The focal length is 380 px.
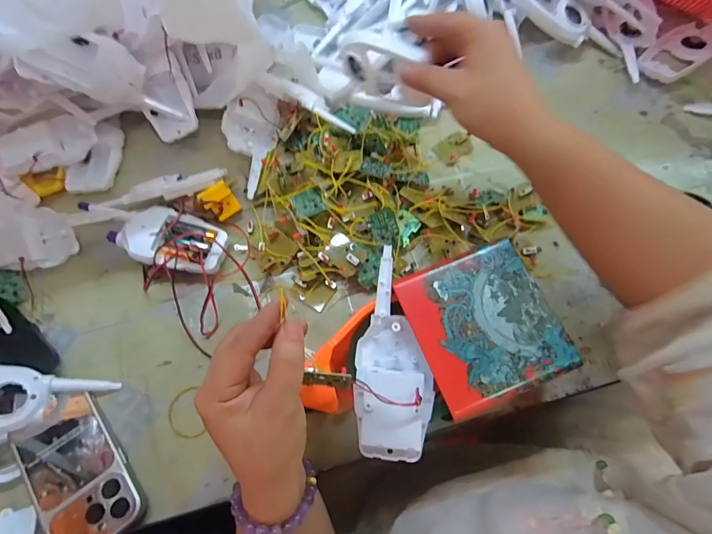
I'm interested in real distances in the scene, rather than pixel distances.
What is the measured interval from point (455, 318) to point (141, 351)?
1.078 ft

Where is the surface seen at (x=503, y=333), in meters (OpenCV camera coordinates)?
(0.115, 0.052, 0.294)

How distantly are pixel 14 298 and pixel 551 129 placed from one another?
55.4cm

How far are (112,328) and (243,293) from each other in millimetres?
148

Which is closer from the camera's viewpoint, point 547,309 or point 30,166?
point 547,309

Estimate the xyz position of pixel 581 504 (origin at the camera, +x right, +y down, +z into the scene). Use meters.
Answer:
(0.158, 0.167, 0.263)

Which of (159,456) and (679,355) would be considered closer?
(679,355)

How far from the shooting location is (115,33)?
418mm

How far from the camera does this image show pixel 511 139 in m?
0.291

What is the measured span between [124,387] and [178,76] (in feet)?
1.159

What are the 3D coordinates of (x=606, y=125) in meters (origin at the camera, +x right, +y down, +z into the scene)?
(0.304, -0.170, 0.466)

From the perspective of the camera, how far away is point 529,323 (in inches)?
11.60

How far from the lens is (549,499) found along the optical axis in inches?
10.91

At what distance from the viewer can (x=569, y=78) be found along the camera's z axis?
49.1 cm

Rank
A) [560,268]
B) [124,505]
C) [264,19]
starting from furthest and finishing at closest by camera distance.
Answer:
[264,19]
[560,268]
[124,505]

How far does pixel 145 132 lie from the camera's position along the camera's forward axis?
507mm

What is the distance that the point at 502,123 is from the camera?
28.8 cm

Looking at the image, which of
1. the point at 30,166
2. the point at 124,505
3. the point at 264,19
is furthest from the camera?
the point at 264,19

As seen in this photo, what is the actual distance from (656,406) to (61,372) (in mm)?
539

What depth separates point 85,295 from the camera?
0.435 m

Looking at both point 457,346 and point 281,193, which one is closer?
point 457,346

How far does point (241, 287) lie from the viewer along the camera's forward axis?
42.5cm

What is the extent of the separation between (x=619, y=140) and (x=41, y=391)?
0.678 meters
